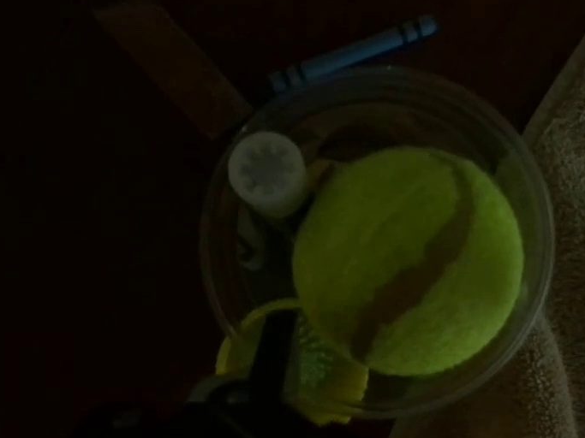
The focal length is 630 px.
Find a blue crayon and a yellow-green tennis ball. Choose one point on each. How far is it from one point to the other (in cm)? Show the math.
Blue crayon: pixel (418, 28), depth ≈ 26.3 cm
Yellow-green tennis ball: pixel (406, 262), depth ≈ 14.9 cm
Difference across the image ≈ 9.7 cm
Depth difference = 26.3 - 14.9 = 11.4 cm
Straight-line distance = sqrt(difference across the image^2 + depth difference^2) = sqrt(9.7^2 + 11.4^2) = 15.0 cm
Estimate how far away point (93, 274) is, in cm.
27.3
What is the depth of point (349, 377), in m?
0.169
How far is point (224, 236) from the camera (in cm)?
17.0
